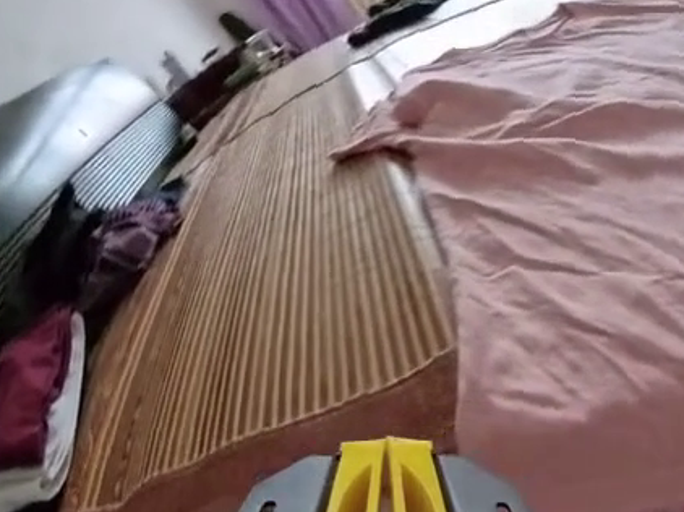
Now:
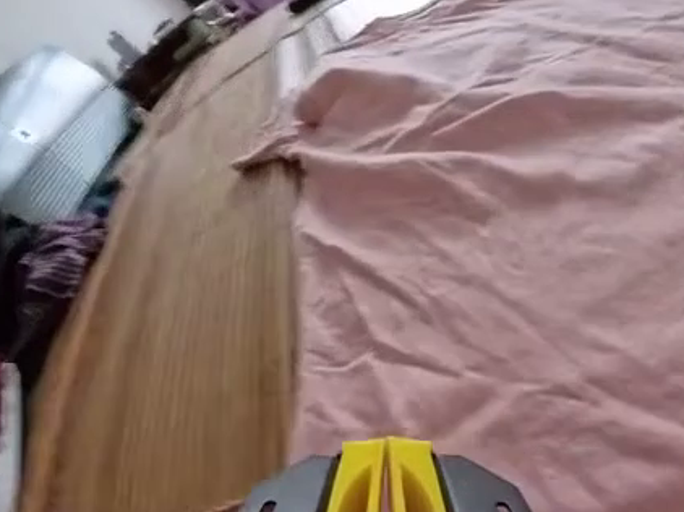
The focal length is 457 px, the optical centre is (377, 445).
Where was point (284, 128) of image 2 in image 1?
[382, 127]
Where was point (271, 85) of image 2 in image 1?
[350, 99]
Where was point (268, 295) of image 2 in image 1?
[396, 237]
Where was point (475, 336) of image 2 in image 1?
[604, 248]
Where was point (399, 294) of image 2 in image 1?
[533, 227]
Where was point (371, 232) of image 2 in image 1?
[496, 191]
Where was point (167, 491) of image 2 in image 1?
[299, 388]
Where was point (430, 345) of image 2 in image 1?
[568, 257]
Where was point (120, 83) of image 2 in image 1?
[170, 102]
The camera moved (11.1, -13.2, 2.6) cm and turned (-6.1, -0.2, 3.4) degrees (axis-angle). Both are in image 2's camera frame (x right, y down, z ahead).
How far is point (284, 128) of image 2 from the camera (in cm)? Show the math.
In image 1: (382, 127)
Lens distortion: too large to triangulate
Estimated depth: about 55.2 cm
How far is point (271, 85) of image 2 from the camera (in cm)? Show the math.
In image 1: (350, 99)
Lens distortion: too large to triangulate
Estimated depth: about 75.8 cm
